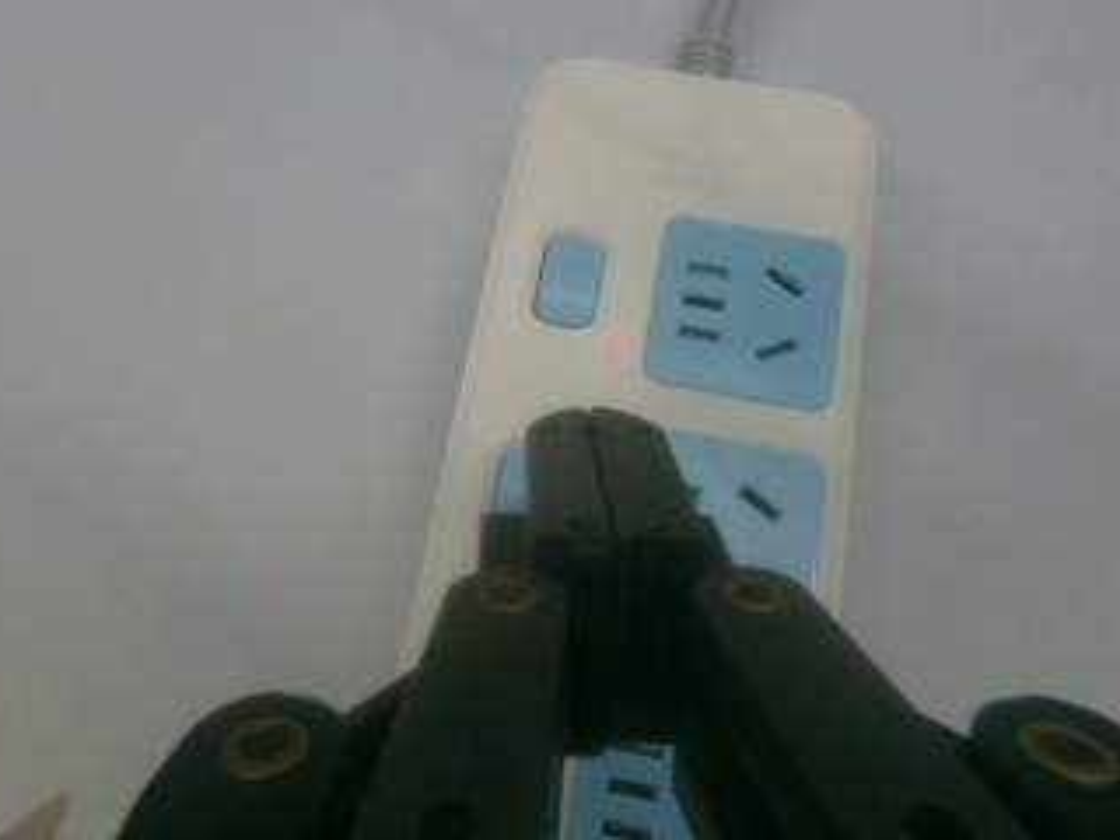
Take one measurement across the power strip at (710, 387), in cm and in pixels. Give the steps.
Real size ≈ 7.1 cm
Endpoints: (469, 355), (850, 406)
Size in pixels = √((850 − 469)² + (406 − 355)²) = 384 px
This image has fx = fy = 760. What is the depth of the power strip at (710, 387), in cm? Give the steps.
Distance from the camera = focal length × real size ÷ size in pixels = 760 × 7.1 ÷ 384 = 14.1 cm
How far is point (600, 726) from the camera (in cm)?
8.0
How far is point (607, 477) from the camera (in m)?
0.09
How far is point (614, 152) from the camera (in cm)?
15.4
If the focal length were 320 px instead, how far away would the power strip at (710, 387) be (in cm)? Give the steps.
Distance from the camera = focal length × real size ÷ size in pixels = 320 × 7.1 ÷ 384 = 5.9 cm
